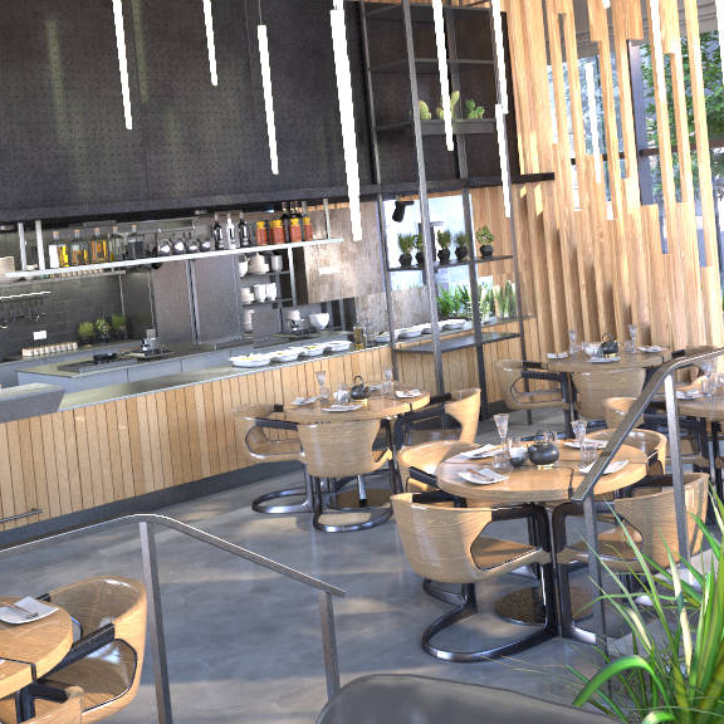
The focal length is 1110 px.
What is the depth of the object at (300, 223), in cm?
1004.8
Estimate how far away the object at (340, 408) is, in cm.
794.9
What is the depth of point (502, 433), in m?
5.948
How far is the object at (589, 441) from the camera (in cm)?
608.6
